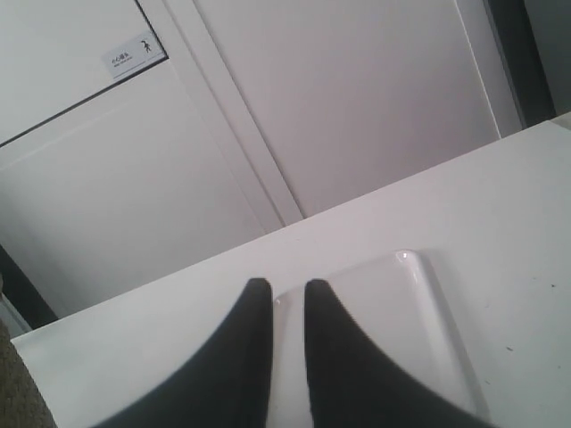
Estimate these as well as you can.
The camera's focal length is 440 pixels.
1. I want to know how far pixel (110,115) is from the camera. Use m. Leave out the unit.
1.152
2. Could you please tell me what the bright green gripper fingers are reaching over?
The fingers are black, not green; they're over a pale tray.
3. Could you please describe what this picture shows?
A dark two-fingered gripper is over a pale tabletop with a shallow, light-coloured tray on it, and there are pale panels behind, one bearing a small sign.
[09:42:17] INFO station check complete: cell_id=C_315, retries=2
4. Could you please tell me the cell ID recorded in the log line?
C_315
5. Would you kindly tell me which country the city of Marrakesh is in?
Morocco
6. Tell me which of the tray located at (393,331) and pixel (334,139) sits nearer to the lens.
tray located at (393,331)
